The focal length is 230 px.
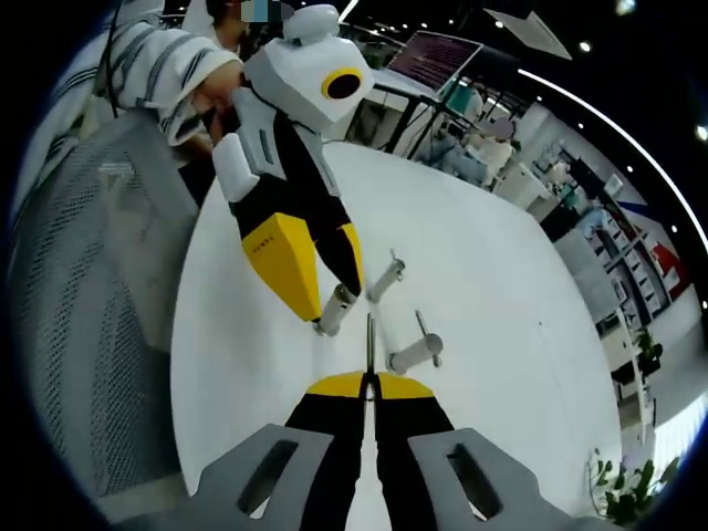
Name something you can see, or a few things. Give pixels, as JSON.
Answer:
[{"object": "cotter pin", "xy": [370, 343]}]

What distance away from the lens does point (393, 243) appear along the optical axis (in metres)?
0.334

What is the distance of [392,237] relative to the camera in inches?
13.48

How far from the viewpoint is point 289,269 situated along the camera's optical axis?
0.298 ft

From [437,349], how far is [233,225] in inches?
10.06

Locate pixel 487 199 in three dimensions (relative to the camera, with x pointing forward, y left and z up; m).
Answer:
(0.666, -0.395, 0.230)

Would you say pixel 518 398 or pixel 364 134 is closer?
pixel 518 398

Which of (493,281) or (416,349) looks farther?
(493,281)

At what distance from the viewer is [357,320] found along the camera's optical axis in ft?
0.788

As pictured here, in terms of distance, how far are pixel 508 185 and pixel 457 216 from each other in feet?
10.154

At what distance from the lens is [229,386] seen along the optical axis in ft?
0.499

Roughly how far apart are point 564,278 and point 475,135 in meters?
2.068

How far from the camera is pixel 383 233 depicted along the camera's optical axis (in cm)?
34.0

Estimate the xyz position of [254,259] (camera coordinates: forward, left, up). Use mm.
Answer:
(88, 45, 5)

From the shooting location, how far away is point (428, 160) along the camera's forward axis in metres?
1.961

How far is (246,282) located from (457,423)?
27.1cm

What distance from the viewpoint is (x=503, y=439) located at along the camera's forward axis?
0.205 metres

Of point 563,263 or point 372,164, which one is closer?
point 372,164
